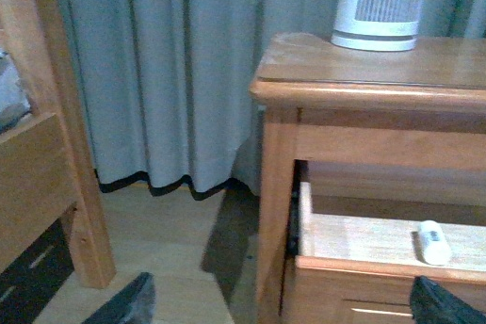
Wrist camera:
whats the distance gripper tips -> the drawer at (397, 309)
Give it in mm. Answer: 272
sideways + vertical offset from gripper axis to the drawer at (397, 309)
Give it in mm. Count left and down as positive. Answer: -126, 174
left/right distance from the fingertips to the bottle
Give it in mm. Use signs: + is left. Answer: -225
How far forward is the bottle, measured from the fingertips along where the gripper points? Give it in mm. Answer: 304
